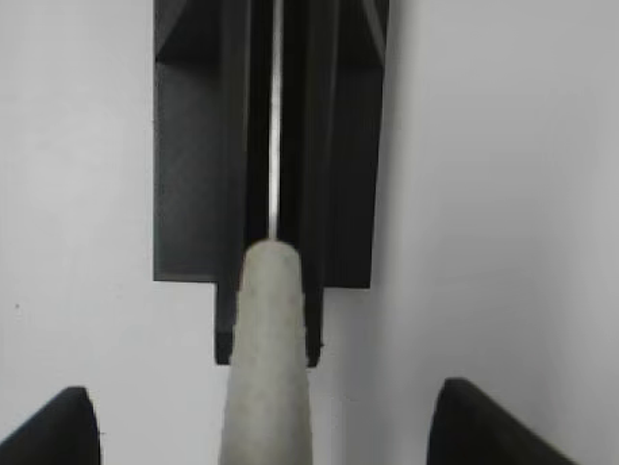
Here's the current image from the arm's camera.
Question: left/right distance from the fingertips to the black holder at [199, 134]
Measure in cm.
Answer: 2.1 to the left

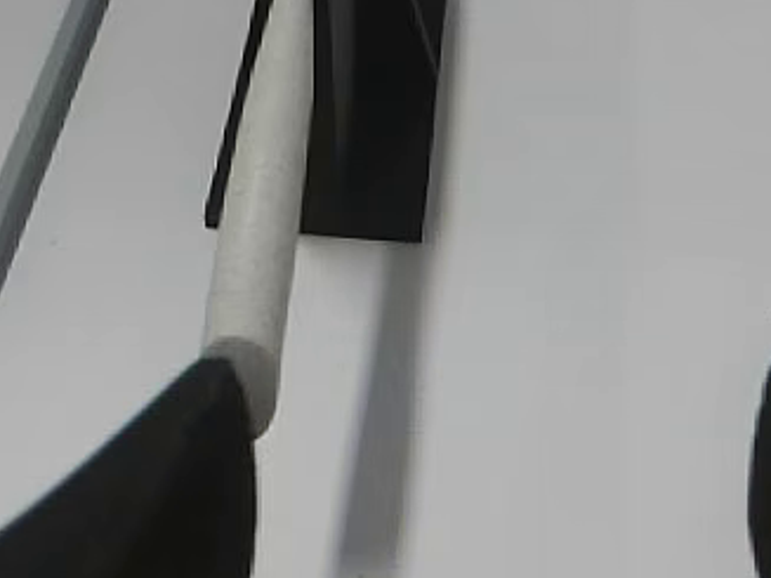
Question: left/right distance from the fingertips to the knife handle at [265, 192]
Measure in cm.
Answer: 5.5 to the left

